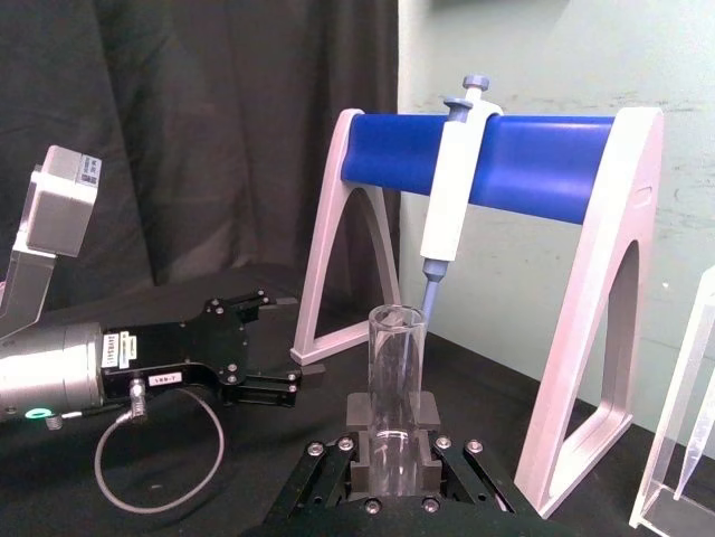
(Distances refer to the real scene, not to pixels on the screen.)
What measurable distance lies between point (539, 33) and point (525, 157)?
1.520 ft

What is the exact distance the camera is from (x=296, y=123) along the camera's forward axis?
0.773 meters

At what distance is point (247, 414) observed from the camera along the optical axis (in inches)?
16.61

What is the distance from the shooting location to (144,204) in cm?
67.5

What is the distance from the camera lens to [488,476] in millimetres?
127

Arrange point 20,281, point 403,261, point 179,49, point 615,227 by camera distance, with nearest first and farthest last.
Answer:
1. point 20,281
2. point 615,227
3. point 179,49
4. point 403,261

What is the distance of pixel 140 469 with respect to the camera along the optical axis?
0.354 m

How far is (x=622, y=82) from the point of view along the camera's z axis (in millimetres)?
591

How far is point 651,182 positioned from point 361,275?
0.699 m

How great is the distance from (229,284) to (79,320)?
217 millimetres

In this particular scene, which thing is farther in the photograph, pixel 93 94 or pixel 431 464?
pixel 93 94

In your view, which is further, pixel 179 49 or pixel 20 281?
pixel 179 49

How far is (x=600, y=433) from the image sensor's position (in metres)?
0.385

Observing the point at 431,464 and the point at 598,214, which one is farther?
the point at 598,214

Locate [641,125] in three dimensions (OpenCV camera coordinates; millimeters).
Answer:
(165, -83, 253)

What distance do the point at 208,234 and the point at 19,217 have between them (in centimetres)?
26.5

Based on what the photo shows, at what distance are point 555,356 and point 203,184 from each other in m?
0.616

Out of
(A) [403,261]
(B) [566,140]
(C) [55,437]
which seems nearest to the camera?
(B) [566,140]

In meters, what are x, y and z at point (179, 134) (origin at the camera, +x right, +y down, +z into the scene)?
(-0.275, -0.208, 0.677)

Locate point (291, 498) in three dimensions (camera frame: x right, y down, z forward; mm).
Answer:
(-18, 61, 116)

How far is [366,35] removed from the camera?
768mm

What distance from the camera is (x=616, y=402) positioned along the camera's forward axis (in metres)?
0.383

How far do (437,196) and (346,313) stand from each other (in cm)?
33.4
